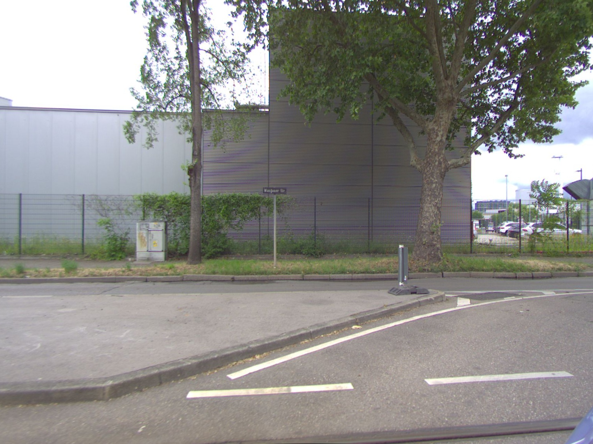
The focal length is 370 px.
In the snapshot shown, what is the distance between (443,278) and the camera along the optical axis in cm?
1141

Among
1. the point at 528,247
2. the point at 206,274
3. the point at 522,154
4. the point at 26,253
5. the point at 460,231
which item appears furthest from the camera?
the point at 460,231

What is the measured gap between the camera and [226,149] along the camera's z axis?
19.3 metres

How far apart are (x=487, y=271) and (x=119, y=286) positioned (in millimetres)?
11648

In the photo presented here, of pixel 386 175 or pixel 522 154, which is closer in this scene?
pixel 522 154

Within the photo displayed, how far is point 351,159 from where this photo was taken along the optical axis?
19602 millimetres

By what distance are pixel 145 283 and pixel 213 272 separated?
6.85ft

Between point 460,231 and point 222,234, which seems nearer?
point 222,234

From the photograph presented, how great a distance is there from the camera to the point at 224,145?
1929 cm

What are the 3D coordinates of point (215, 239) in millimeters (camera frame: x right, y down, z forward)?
(-3479, 708, 16045)

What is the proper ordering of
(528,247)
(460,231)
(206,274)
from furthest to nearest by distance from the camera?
(460,231) → (528,247) → (206,274)

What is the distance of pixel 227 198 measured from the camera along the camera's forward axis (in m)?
16.3

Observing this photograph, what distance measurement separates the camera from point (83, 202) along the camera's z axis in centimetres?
1614

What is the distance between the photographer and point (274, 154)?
19.4 metres

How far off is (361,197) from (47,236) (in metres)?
16.2

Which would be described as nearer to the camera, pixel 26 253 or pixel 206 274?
pixel 206 274

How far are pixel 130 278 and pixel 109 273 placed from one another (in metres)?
0.81

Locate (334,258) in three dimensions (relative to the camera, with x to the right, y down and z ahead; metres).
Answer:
(1.46, 1.33, 13.89)

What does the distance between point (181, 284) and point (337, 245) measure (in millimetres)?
8557

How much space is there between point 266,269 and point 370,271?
136 inches

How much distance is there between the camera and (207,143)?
63.0 feet

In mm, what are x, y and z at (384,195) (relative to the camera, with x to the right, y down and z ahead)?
(4753, -1365, 19679)

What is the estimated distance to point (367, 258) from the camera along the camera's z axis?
44.4ft
